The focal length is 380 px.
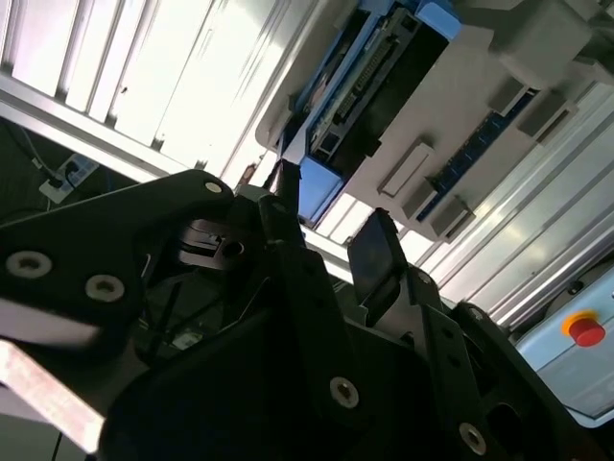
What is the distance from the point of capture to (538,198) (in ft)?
1.183

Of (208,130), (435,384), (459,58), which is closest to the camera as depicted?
(435,384)

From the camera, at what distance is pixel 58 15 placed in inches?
10.72

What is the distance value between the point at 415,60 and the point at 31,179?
142.2 cm

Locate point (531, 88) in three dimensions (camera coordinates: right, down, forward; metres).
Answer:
(0.166, -0.102, 0.277)

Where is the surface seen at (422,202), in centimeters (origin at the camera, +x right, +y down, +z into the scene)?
(10.0, -2.2, 32.6)

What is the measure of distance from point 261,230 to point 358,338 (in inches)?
1.61

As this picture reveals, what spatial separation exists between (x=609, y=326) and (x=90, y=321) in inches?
19.92

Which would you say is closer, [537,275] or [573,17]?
[573,17]

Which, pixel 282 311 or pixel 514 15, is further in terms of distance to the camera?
pixel 514 15

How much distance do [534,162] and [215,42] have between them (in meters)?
0.292

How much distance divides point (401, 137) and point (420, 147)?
1.8 cm

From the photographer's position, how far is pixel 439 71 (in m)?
0.290

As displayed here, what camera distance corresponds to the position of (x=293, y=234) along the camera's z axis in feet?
0.356

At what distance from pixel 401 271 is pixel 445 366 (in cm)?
4.8

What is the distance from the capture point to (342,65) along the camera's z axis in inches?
7.41

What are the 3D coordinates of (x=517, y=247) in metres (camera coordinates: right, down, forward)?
(0.220, 0.020, 0.391)

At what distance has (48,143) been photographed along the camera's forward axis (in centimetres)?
115.6

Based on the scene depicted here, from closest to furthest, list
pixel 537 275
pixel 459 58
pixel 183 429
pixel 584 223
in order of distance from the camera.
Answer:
1. pixel 183 429
2. pixel 459 58
3. pixel 584 223
4. pixel 537 275

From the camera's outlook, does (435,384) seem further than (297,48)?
No

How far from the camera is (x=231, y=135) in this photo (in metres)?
0.323

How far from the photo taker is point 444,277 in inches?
16.18

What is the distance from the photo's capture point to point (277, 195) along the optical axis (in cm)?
12.8
